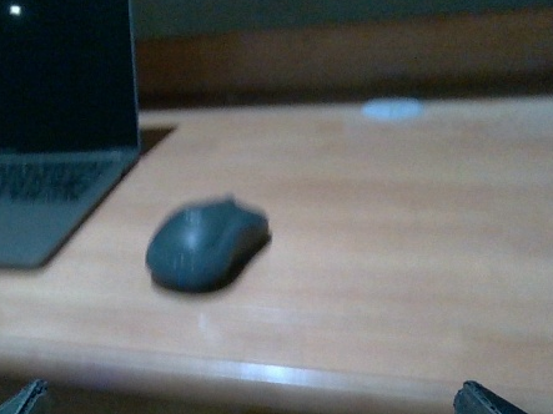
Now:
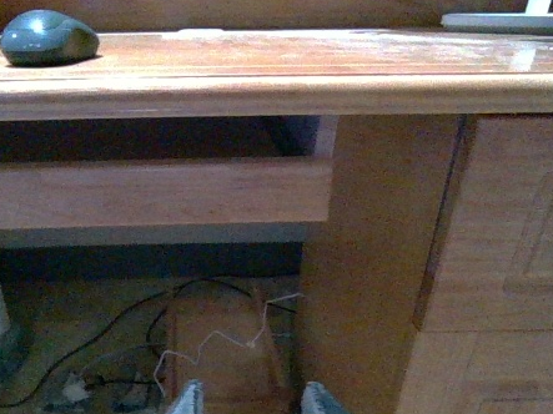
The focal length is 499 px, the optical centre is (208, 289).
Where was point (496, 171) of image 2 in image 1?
out of view
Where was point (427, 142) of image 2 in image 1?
out of view
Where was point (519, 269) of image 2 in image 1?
out of view
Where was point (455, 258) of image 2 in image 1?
out of view
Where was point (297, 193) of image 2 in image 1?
out of view
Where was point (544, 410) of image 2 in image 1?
out of view
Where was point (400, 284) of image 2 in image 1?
out of view
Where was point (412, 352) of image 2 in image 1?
out of view
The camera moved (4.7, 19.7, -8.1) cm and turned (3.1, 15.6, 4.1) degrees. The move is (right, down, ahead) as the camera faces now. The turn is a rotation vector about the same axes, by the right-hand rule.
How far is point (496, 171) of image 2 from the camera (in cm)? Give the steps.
In image 1: out of view, so can't triangulate
Depth by eye ≈ 38.8 cm
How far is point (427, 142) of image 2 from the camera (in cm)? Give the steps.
In image 1: out of view, so can't triangulate
Depth by eye ≈ 44.2 cm
